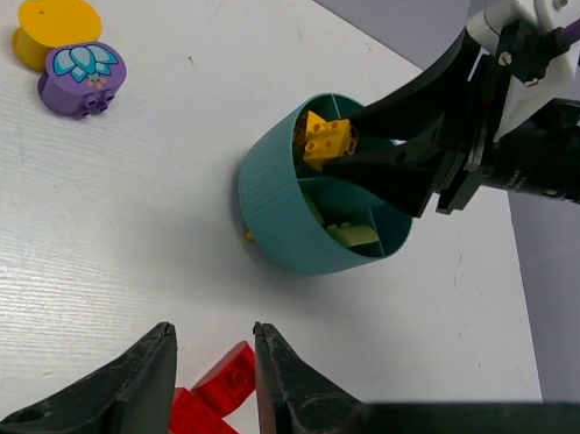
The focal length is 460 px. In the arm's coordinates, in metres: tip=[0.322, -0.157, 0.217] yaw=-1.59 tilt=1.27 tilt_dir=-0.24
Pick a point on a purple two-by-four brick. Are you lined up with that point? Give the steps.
Purple two-by-four brick: pixel (83, 76)
Spot straight below the gripper: (53, 382)
Error right in the image: about -0.017 m, ignoring height (the point only appears right of the landing spot because of the viewpoint)
Error up in the image: about 0.218 m
Image right, in the arm's axes = (cos(yaw), sin(yaw)) = (cos(-1.59), sin(-1.59)) = (-0.019, -1.000)
Image up, in the arm's axes = (-sin(yaw), cos(yaw)) = (1.000, -0.019)
Move = error right * image right + error up * image up = -0.017 * (-0.019, -1.000) + 0.218 * (1.000, -0.019) = (0.218, 0.013) m
Goal = tip + move = (0.322, -0.157) + (0.218, 0.013) = (0.540, -0.144) m
Length of the move = sqrt(0.218^2 + 0.013^2) = 0.218 m
Lined up (within 0.02 m)? 0.218 >= 0.02, so no
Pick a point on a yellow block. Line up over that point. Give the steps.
Yellow block: pixel (51, 21)
Spot straight below the gripper: (53, 382)
Error right in the image: about -0.044 m
Error up in the image: about 0.254 m
Image right, in the arm's axes = (cos(yaw), sin(yaw)) = (cos(-1.59), sin(-1.59)) = (-0.019, -1.000)
Image up, in the arm's axes = (-sin(yaw), cos(yaw)) = (1.000, -0.019)
Move = error right * image right + error up * image up = -0.044 * (-0.019, -1.000) + 0.254 * (1.000, -0.019) = (0.255, 0.039) m
Goal = tip + move = (0.322, -0.157) + (0.255, 0.039) = (0.577, -0.118) m
Length of the move = sqrt(0.255^2 + 0.039^2) = 0.258 m
Lined up to begin with (within 0.02 m)? 0.258 >= 0.02, so no
